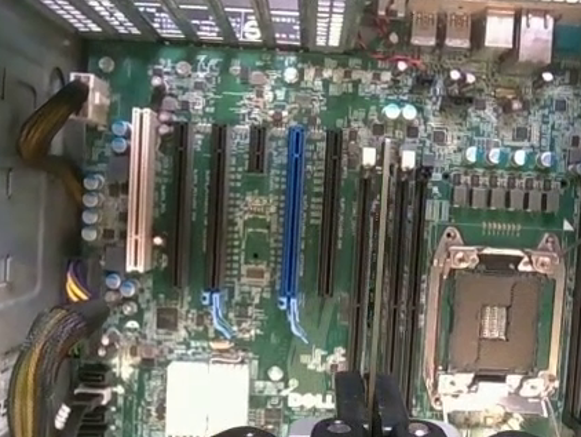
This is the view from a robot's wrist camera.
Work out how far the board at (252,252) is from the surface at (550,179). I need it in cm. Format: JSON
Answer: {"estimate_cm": 16.9}
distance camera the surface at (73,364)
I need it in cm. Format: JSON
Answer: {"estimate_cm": 29.5}
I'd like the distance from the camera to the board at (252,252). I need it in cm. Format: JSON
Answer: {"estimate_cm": 29.9}
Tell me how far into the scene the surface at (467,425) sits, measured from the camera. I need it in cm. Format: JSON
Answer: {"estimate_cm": 29.6}
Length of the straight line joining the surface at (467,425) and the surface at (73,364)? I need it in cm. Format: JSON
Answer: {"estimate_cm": 22.0}
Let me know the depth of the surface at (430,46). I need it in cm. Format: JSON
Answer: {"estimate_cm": 28.0}
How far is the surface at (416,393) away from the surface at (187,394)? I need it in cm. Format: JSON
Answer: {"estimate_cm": 12.6}
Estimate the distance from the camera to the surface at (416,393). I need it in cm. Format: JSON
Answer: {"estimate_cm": 29.6}
